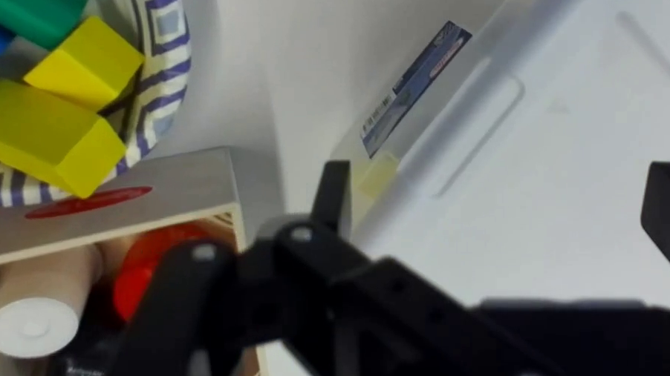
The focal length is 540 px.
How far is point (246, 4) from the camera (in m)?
0.288
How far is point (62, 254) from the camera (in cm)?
26.2
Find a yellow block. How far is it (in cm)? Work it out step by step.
Pixel: (27, 129)
Endpoints: (19, 170), (52, 96)
Size in the image = sqrt((52 - 19)^2 + (170 - 96)^2) = 81 px
Physical size ≈ 3.4 cm
Depth = focal length * physical size / size in the image = 540 * 3.4 / 81 = 22.7 cm
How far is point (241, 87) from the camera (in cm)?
30.5
